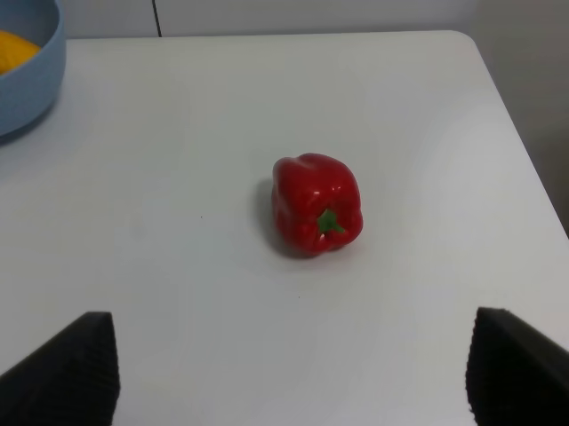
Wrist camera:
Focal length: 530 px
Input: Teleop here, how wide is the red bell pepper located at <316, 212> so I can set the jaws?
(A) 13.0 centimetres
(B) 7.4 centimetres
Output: (B) 7.4 centimetres
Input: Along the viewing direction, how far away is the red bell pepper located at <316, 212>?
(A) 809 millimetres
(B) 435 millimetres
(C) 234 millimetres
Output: (B) 435 millimetres
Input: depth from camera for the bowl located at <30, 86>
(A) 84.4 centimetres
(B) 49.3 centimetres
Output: (B) 49.3 centimetres
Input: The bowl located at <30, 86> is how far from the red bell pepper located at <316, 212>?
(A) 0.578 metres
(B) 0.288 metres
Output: (B) 0.288 metres
